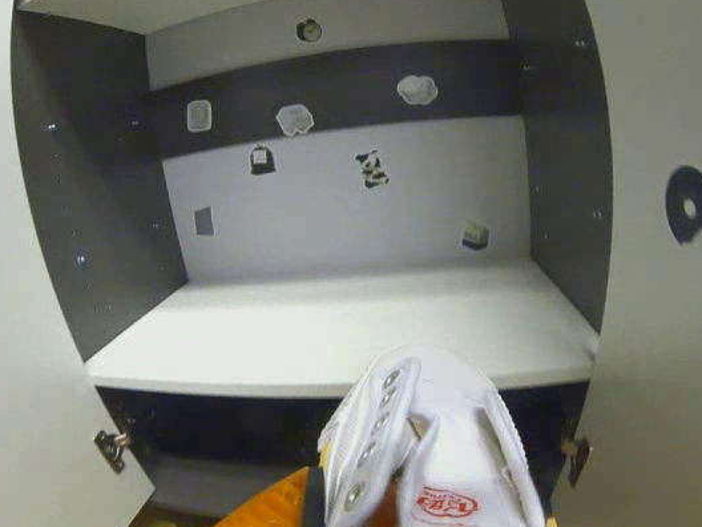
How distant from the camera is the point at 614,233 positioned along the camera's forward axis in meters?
0.25

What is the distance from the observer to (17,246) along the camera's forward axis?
284mm

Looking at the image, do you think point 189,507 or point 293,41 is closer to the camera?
point 189,507

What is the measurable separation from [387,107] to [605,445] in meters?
0.48

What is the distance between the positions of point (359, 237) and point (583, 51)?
15.41 inches

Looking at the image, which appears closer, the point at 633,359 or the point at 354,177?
the point at 633,359

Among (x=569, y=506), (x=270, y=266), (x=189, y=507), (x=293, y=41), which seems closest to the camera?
(x=569, y=506)

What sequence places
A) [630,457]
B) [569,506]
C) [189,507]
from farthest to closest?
1. [189,507]
2. [569,506]
3. [630,457]

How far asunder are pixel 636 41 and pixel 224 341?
0.45 metres

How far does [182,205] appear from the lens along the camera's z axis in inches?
23.19

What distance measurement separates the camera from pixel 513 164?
514 mm

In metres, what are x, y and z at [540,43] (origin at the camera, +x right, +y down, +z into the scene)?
(0.196, -0.257, 0.352)

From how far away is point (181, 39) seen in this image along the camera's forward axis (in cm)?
50.1

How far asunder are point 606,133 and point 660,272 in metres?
0.14

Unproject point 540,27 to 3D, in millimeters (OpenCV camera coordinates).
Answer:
(194, -272, 338)

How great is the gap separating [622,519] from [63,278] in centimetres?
53.4

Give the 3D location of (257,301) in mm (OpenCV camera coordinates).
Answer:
(-116, 53, 517)

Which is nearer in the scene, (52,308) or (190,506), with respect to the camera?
(52,308)

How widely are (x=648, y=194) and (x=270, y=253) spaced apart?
494 millimetres

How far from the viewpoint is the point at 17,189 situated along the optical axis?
286mm

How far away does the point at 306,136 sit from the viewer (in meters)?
0.54

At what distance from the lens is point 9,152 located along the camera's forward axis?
273mm

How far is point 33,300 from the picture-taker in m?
0.30
